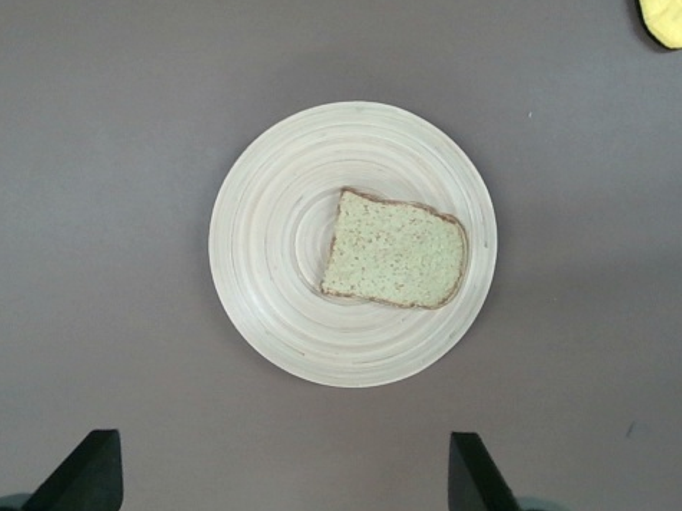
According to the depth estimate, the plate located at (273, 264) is 0.616 m from the camera.
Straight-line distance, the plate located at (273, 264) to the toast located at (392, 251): 0.132 m.
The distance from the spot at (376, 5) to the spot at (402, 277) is 0.298 m.
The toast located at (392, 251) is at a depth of 0.594 m.
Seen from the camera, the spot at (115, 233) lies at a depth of 0.629 m.
